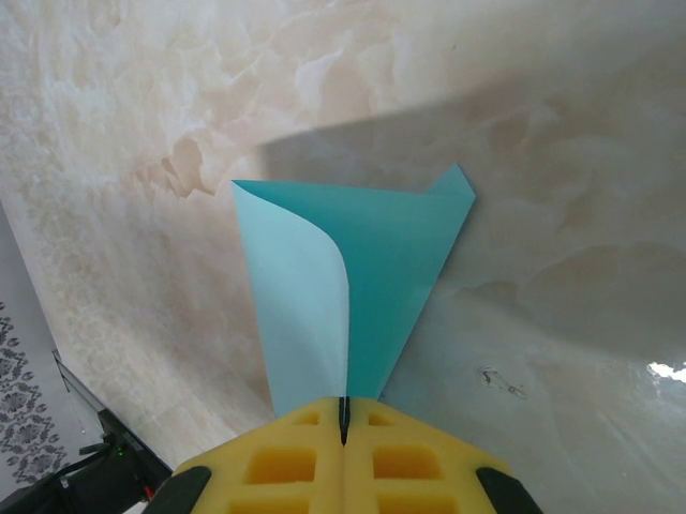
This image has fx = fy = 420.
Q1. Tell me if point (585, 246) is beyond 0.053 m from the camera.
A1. Yes

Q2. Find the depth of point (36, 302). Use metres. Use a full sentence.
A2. Point (36, 302) appears at a camera distance of 0.63 m.

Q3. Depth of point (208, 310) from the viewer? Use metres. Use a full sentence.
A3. From the viewpoint of this photo, point (208, 310) is 0.23 m away.

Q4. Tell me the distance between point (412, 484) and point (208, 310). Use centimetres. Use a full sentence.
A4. The Euclidean distance from point (412, 484) to point (208, 310) measures 19 cm.

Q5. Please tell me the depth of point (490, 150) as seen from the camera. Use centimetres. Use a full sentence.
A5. The depth of point (490, 150) is 10 cm.

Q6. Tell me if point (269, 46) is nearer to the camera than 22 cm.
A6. Yes

